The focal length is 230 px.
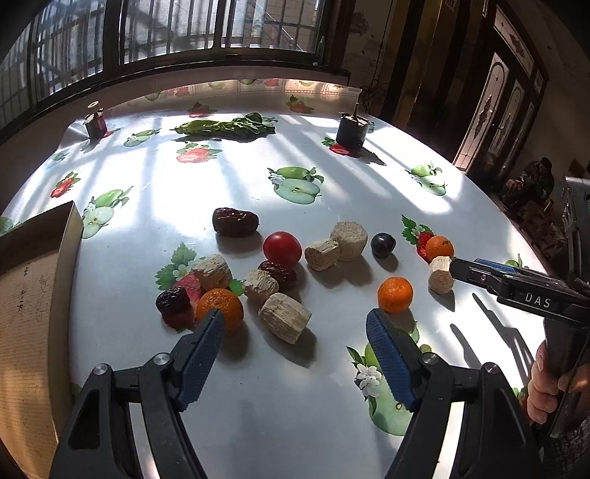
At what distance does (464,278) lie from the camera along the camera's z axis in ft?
0.528

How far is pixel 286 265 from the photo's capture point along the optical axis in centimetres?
19.1

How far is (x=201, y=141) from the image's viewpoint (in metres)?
0.370

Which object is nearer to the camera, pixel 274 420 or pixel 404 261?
pixel 274 420

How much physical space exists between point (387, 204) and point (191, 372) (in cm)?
29.9

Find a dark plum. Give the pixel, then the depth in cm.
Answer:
[383, 244], 21.8 cm

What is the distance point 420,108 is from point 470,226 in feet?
3.699

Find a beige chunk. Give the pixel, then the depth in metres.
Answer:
[285,317], 0.144 metres

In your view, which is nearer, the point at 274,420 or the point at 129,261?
the point at 274,420

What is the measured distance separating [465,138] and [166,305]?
9.430ft

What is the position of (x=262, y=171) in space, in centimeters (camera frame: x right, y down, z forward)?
(-4.5, -9.4, 31.0)

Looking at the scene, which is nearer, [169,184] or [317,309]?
[317,309]

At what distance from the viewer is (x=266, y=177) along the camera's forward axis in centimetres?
30.0

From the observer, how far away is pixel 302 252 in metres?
0.218

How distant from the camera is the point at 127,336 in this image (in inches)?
5.26

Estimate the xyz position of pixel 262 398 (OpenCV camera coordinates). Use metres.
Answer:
(-0.021, 0.103, 0.125)

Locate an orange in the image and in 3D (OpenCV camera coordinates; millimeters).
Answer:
(396, 295), at (80, 44, 169)

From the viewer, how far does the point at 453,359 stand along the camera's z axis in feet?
0.502

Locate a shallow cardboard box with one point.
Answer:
(28, 297)

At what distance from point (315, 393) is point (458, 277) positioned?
0.503ft

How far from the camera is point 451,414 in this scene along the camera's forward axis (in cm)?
11.6

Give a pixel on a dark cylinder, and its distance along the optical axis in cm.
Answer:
(351, 130), 39.8 cm

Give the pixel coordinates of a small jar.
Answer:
(95,124)
